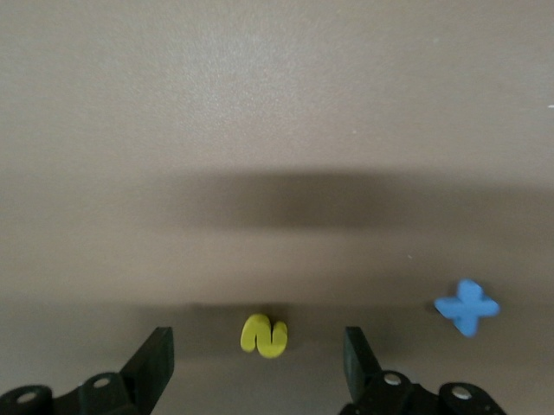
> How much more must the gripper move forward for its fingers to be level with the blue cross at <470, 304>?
Roughly 11 mm
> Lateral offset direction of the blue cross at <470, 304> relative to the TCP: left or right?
Right
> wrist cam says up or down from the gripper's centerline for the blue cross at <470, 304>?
Up
